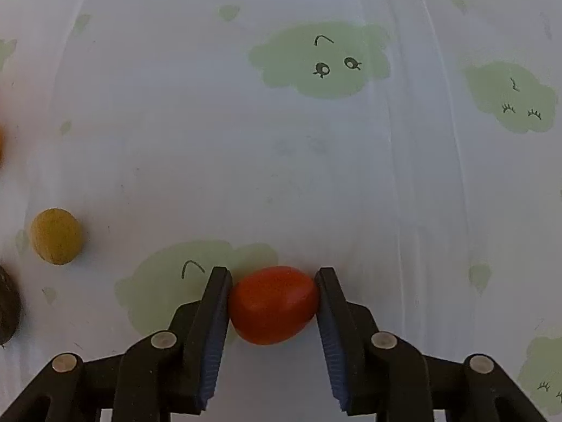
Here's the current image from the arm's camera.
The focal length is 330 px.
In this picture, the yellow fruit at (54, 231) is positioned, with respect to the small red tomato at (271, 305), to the left.
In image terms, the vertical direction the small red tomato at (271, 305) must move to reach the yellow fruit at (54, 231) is up.
